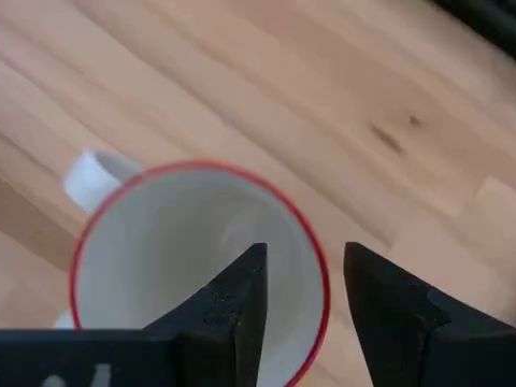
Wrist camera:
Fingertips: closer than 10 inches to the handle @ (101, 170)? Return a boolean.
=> True
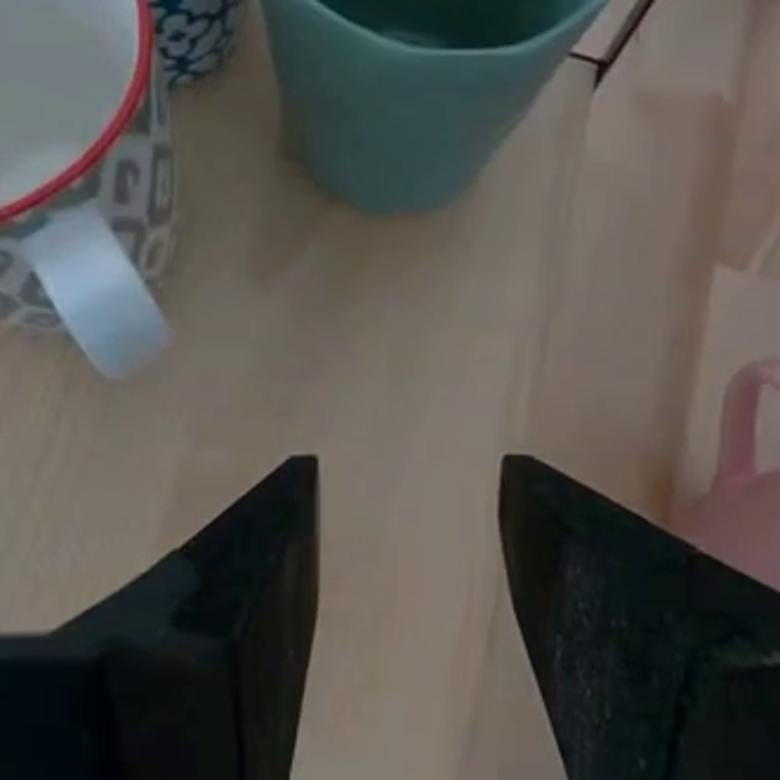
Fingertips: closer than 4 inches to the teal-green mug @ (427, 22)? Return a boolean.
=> False
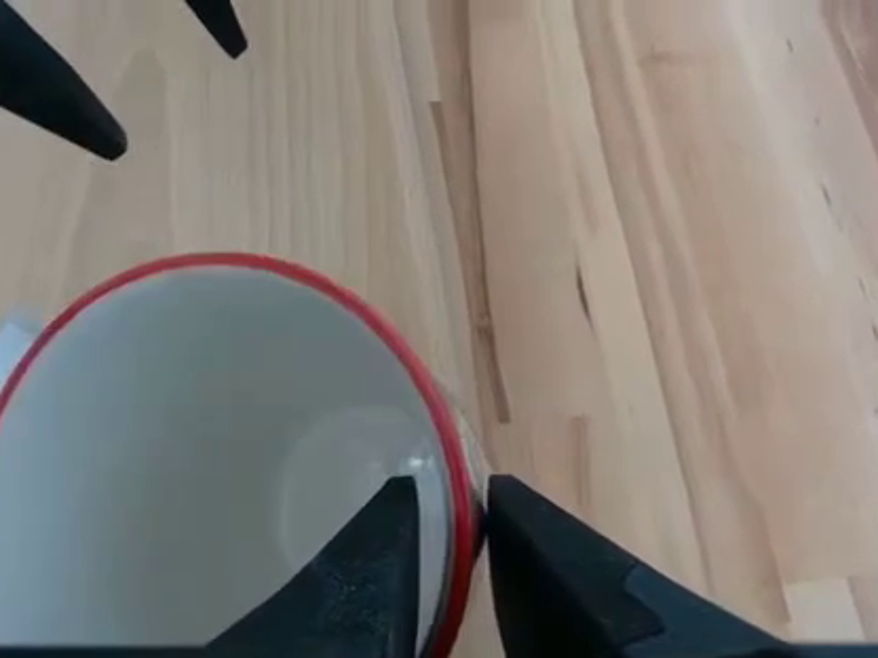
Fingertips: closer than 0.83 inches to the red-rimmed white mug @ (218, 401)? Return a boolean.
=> False
